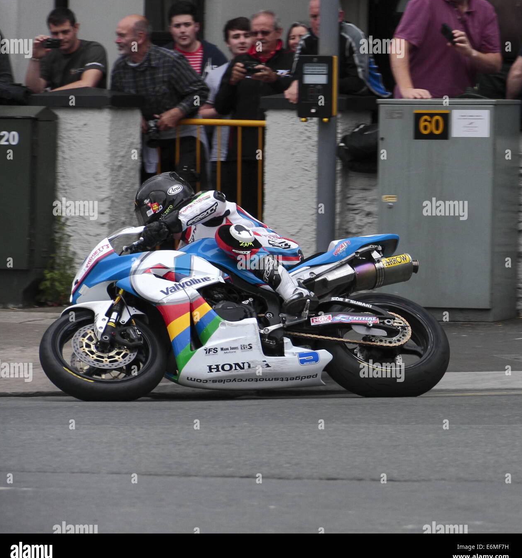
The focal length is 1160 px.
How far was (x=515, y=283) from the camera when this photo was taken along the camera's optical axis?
10745 millimetres

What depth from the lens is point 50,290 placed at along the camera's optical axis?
437 inches

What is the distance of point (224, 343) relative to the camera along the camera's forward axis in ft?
24.1

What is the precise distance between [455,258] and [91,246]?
3502 mm

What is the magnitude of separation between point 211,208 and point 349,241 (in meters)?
1.02

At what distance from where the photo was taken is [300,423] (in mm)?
6580

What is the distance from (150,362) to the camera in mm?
7295

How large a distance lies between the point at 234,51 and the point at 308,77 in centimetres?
259

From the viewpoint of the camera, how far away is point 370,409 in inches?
278

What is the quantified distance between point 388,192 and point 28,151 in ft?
11.1

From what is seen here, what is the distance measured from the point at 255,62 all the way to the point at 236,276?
4.07m

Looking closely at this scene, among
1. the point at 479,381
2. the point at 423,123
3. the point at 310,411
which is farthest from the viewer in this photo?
the point at 423,123

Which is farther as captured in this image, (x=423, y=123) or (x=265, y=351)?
(x=423, y=123)

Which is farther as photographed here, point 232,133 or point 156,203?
point 232,133

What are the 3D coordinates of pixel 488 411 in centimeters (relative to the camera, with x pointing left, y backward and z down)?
(-138, -701, 80)

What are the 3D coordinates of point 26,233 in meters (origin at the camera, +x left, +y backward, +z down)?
(2.20, -10.83, -0.43)

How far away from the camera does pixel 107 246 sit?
753cm

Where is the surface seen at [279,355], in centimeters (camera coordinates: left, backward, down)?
(-12, -746, 49)

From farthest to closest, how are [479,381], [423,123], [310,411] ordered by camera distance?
1. [423,123]
2. [479,381]
3. [310,411]

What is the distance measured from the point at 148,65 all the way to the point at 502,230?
3.64 meters

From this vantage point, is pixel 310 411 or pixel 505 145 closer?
pixel 310 411

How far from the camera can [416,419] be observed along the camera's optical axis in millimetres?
6710

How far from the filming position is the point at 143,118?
446 inches
